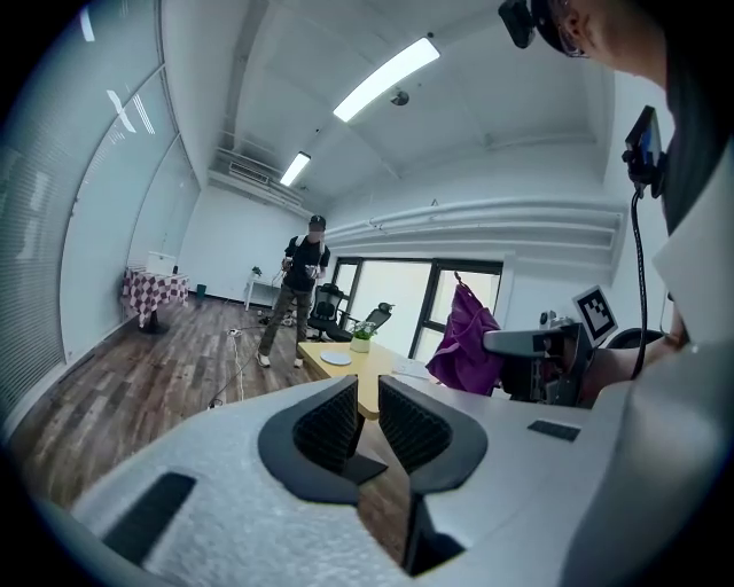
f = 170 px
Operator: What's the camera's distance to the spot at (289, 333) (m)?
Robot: 3.1 m
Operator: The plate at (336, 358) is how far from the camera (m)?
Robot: 0.8 m
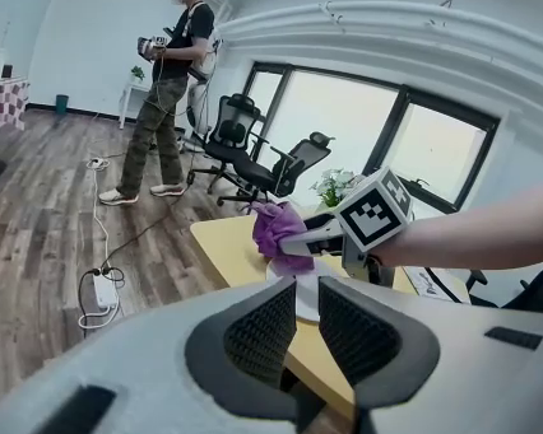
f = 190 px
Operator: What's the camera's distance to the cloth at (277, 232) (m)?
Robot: 0.3 m
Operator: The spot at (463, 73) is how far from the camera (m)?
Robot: 0.8 m
